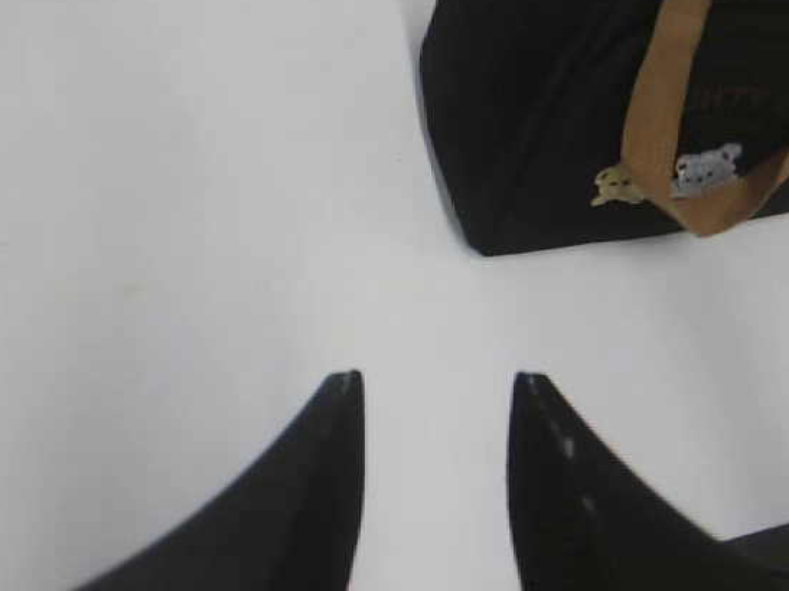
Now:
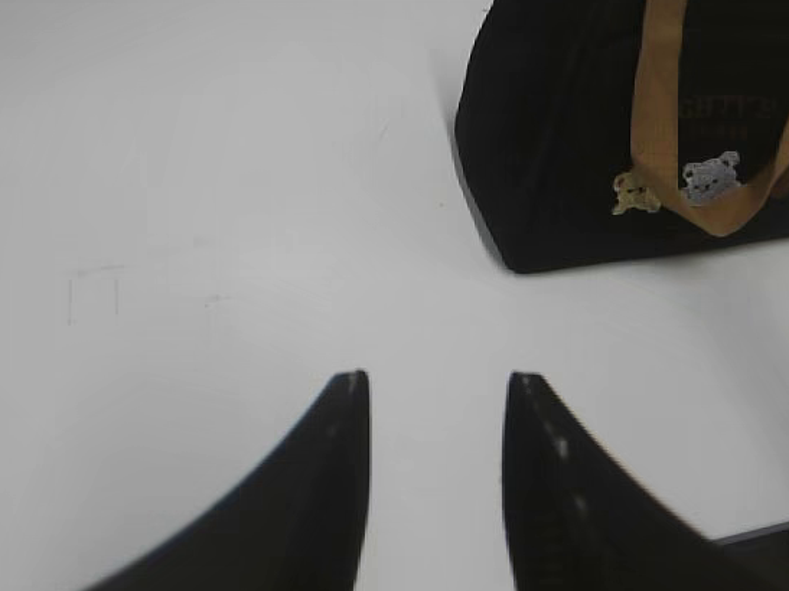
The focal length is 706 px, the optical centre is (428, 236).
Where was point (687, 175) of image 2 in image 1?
[680, 167]
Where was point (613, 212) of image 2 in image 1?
[592, 203]
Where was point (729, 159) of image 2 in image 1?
[729, 152]
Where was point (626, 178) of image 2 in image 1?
[611, 172]
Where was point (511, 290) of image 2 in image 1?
[476, 271]
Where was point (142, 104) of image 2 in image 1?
[35, 10]
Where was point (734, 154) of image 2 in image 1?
[736, 147]
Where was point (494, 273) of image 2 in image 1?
[457, 250]
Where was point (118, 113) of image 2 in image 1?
[7, 22]
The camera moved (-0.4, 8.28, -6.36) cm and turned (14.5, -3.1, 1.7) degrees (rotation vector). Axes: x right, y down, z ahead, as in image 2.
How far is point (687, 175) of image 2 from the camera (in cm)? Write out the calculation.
Match in image 1: (680, 167)
Lens distortion: small
Without the rotation = (680, 167) rotated by (-14.5, 3.1, -1.7) degrees = (726, 339)
Shift in y = 339 − 175 = 164 px
Pixels from centre = 339 − 236 = 103 px
Depth = (focal length × move down − pixels from centre × move ahead) / shift = (706 × 8.28 − 103 × (-6.36)) / 164 = (5845.68 − (-655.08)) / 164 = 6500.76 / 164 = 39.6 cm
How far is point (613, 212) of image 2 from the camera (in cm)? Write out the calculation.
Match in image 1: (592, 203)
Lens distortion: small
Without the rotation = (592, 203) rotated by (-14.5, 3.1, -1.7) degrees = (638, 379)
Shift in y = 379 − 212 = 167 px
Pixels from centre = 379 − 236 = 143 px
Depth = (focal length × move down − pixels from centre × move ahead) / shift = (706 × 8.28 − 143 × (-6.36)) / 167 = (5845.68 − (-909.48)) / 167 = 6755.16 / 167 = 40.5 cm
